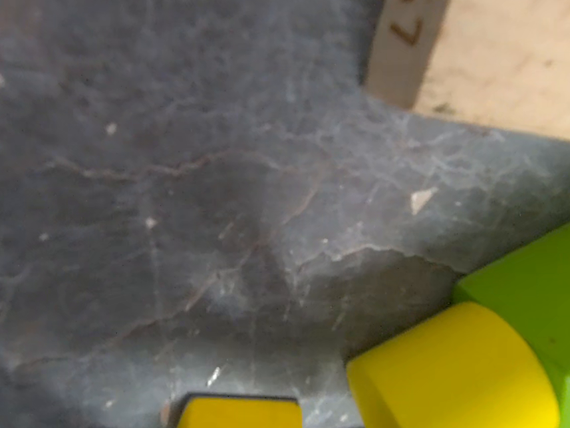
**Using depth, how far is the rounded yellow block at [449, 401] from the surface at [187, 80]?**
It comes to 7.4 centimeters.

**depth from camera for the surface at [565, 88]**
Depth: 7.4 centimeters.

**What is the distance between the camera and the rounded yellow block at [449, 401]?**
It's roughly 8.9 centimeters from the lens.

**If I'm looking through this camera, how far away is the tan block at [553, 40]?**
Depth: 6.9 centimeters.

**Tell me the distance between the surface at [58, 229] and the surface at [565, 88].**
Roughly 7.9 centimeters.

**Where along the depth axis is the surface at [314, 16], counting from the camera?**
Roughly 6.6 centimeters from the viewpoint.

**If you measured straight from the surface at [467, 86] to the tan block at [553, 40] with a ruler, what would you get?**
Best guess: 1.5 centimeters.

